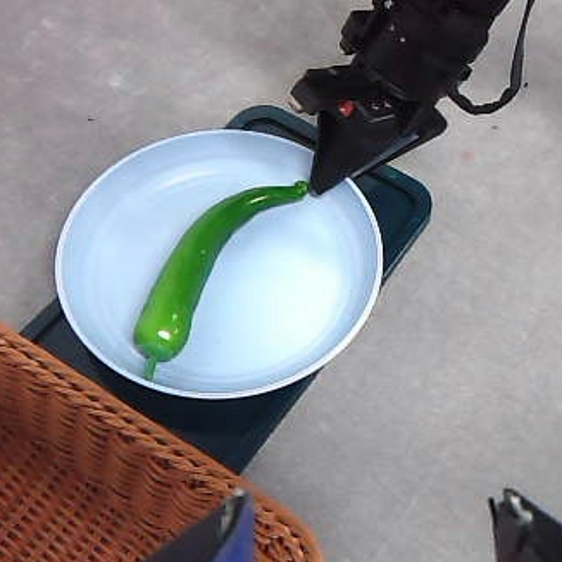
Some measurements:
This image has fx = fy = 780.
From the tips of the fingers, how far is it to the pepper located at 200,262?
0.385 metres
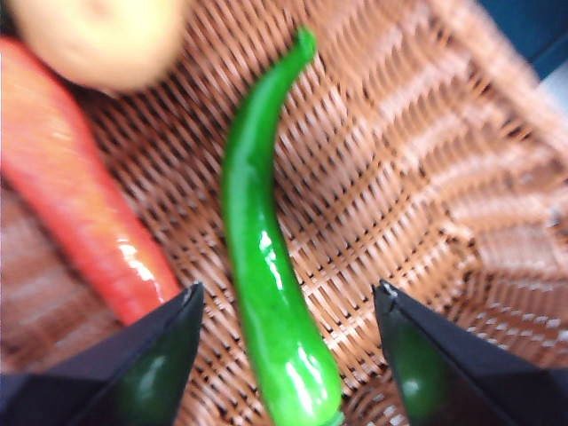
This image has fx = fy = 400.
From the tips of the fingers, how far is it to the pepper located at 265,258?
0.023 metres
